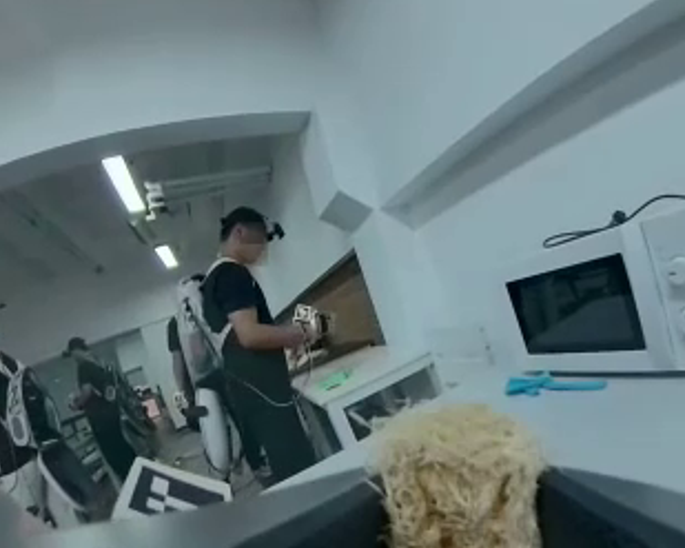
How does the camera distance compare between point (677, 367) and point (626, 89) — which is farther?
point (626, 89)

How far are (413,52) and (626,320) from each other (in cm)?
128.4

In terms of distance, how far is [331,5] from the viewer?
1.750 meters

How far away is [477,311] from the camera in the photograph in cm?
139.5

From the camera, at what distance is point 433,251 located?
160.7 cm

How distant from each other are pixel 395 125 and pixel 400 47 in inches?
13.01

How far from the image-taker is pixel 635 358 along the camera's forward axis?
370 mm

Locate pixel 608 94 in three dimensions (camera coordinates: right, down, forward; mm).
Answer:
(684, -534, 673)

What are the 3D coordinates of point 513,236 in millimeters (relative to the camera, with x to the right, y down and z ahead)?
(616, -151, 1121)

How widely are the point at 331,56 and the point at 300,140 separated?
51.8 cm

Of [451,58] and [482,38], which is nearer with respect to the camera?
[482,38]

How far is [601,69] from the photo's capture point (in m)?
0.670

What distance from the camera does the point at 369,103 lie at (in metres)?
1.584

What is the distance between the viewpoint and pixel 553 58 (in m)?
0.689

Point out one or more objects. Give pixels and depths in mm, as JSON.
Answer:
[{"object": "scrubber", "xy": [457, 533], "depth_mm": 84}]

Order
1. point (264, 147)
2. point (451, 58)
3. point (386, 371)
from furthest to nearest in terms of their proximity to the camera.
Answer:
point (264, 147), point (386, 371), point (451, 58)

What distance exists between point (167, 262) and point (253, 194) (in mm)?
2047

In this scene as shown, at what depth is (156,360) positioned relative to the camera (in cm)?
504.3
